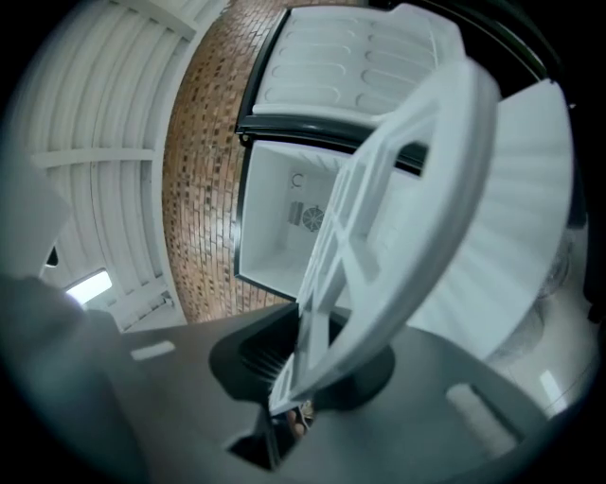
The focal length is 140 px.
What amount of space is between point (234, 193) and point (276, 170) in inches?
18.34

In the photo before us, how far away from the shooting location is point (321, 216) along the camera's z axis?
1.602 feet

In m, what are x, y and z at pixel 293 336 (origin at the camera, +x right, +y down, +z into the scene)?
(-0.009, 0.073, 0.094)

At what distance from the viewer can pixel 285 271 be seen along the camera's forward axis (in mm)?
453

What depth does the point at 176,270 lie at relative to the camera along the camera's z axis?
1160mm

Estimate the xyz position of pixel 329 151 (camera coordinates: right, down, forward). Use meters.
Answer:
(0.048, -0.170, 0.252)

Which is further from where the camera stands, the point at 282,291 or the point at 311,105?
the point at 282,291

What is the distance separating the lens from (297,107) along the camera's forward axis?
196 mm

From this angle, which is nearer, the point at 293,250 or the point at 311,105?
the point at 311,105

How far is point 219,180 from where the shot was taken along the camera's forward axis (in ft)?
2.394

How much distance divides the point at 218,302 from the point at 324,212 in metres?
1.211

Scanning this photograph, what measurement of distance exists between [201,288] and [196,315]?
608mm

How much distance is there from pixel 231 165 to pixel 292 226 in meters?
0.524

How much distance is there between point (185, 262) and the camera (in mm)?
1060

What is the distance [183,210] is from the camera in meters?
0.883

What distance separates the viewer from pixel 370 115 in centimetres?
17.4

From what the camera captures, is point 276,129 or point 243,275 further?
point 243,275
